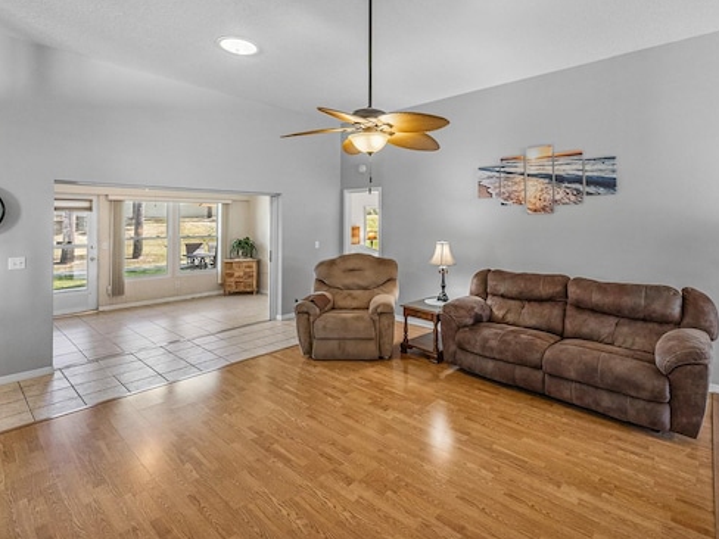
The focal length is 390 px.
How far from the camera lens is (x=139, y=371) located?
414 cm

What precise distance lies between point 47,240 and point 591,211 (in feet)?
17.7

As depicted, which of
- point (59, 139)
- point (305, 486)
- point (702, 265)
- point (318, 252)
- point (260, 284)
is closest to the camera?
point (305, 486)

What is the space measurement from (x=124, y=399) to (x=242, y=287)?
15.6ft

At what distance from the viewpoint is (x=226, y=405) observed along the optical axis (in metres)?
3.35

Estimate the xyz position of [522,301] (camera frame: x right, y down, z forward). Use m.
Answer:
(1.69, 0.31, 3.85)

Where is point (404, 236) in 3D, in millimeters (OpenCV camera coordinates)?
(688, -506, 5580)

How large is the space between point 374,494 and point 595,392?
184 cm

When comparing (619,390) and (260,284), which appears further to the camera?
(260,284)

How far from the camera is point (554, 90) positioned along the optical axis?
3.84 metres

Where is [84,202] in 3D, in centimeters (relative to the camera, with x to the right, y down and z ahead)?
(-443, -114, 673)

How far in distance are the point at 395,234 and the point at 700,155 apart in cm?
364

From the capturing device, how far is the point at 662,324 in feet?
9.78

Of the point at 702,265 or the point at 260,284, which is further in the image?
the point at 260,284

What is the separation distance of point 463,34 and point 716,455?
361cm

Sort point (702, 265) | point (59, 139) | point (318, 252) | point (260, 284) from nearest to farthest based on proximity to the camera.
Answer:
point (702, 265) < point (59, 139) < point (318, 252) < point (260, 284)

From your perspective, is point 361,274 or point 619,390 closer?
point 619,390

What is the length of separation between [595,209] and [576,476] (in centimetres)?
259

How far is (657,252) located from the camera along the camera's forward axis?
11.0 feet

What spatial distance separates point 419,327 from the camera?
542cm

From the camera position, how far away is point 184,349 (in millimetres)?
4791

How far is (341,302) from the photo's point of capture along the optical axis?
4699 millimetres

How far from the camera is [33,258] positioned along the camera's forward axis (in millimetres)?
3991
